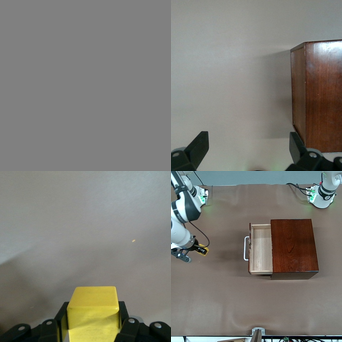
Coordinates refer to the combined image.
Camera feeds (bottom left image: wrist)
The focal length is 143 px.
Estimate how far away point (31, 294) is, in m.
0.356
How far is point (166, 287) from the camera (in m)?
0.360
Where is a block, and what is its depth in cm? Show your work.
Position in the image: (92, 309)
Edges: (67, 315), (119, 315)
Size in pixels = 119 - 67 = 52 px
Physical size ~ 4.9 cm
Depth = focal length * physical size / size in pixels = 143 * 4.9 / 52 = 13.5 cm
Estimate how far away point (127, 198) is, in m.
0.312
